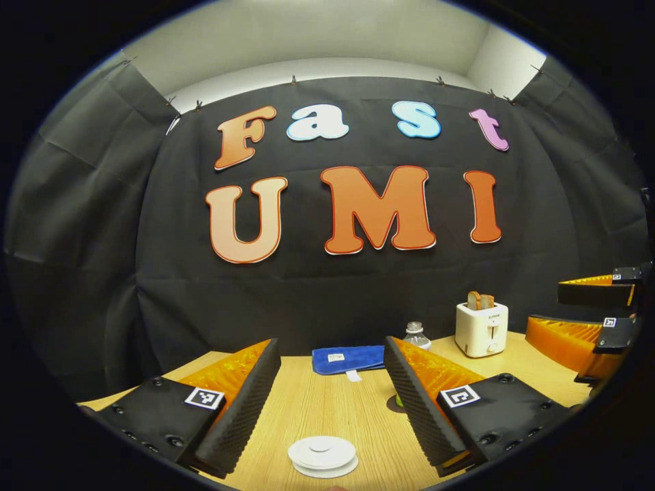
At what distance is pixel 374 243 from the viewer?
669 millimetres

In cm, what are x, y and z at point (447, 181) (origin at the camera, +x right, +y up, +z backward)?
(42.1, 26.0, -65.3)

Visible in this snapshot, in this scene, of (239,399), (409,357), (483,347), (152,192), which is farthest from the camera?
(152,192)

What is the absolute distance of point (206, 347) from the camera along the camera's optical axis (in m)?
0.671

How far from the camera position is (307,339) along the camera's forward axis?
68.3 centimetres

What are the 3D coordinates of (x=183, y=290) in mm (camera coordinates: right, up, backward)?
(-529, -182, -658)

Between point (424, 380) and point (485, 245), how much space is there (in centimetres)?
72.4

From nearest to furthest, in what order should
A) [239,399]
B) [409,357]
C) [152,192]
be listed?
[239,399] < [409,357] < [152,192]

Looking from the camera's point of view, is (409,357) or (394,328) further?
(394,328)

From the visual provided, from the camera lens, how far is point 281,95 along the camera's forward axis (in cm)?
75.8

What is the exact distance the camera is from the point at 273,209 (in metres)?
0.716

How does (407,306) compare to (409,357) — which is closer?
(409,357)

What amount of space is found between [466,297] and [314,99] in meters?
1.055

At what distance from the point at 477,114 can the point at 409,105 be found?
36.6 centimetres

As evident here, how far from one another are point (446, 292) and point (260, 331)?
650 mm

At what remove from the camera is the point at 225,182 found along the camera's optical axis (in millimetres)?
721

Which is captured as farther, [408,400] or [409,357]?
[409,357]

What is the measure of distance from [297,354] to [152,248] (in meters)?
0.700

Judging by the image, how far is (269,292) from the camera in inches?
27.55

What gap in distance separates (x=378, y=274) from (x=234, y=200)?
22.62 inches

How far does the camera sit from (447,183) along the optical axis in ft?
2.142

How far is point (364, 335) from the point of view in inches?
26.19

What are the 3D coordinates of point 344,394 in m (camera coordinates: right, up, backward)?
(0.040, -0.407, -0.410)
